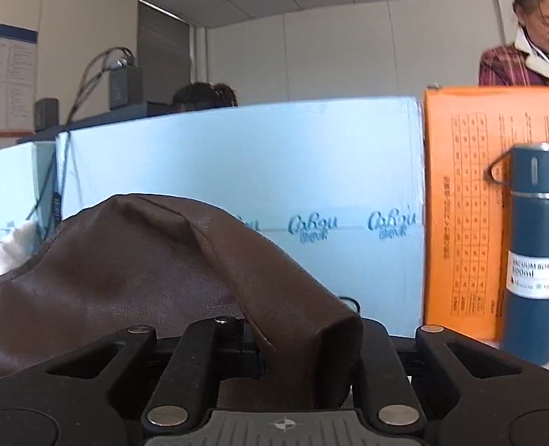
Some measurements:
Question: Locate the blue vacuum bottle and estimate the distance from the camera (centimeters). It may not be in the frame, in which case answer "unknown".
Answer: column 534, row 247, 31 cm

Question: Give a pixel on the orange box, and its distance along the optical axis in centimeters. It may not be in the frame, in which case answer "unknown".
Answer: column 468, row 216, 39 cm

Question: How far does the camera sit from the surface at column 363, row 202? In centimeters, please. Roughly is fine.
Answer: 42 cm

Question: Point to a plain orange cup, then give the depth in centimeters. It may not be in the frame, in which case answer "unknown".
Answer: unknown

